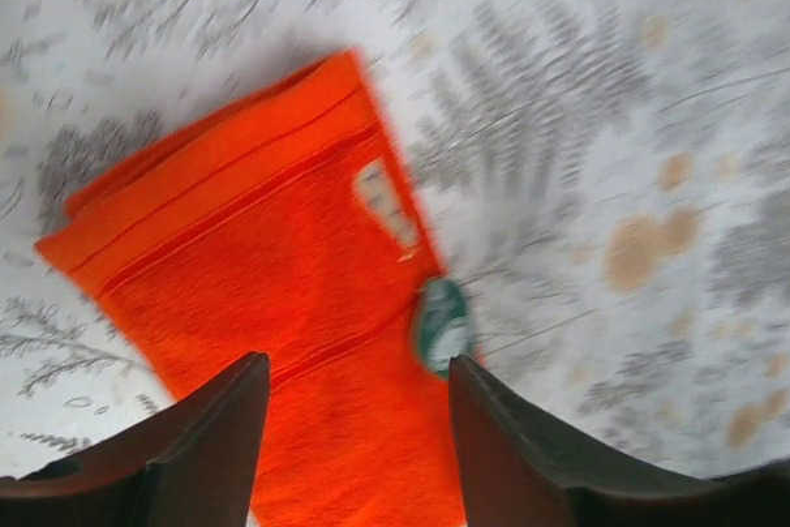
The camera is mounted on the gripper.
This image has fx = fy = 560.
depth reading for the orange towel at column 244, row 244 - 22 centimeters.
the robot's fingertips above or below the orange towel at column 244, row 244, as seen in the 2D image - Below.
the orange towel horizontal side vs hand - Left.
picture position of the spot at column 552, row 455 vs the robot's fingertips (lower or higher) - Lower.
